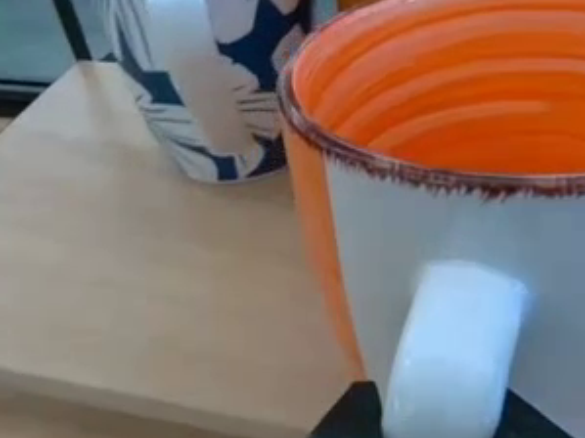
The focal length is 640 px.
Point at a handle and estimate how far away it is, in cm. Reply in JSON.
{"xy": [177, 6], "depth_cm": 18.3}
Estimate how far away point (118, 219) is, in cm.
26.0
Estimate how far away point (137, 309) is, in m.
0.226
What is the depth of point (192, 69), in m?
0.196
